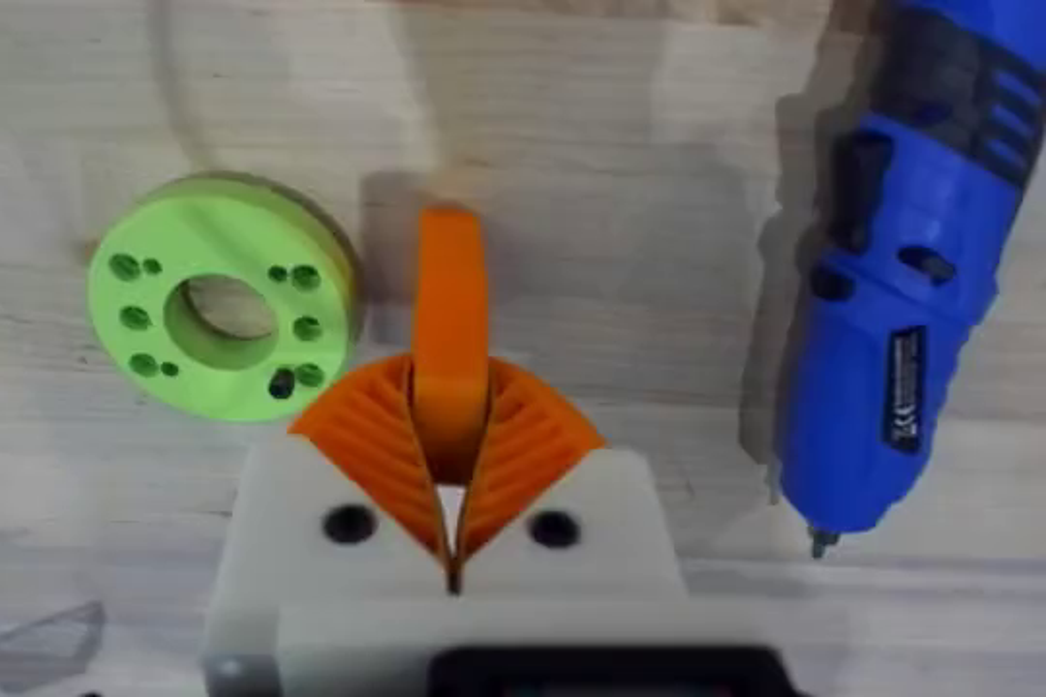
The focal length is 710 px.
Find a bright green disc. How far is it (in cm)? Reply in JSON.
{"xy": [217, 225], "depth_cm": 21.8}
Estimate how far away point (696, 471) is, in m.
0.298
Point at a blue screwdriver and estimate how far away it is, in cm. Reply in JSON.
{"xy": [936, 157], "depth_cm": 18.8}
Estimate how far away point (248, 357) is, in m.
0.252
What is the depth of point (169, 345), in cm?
24.1
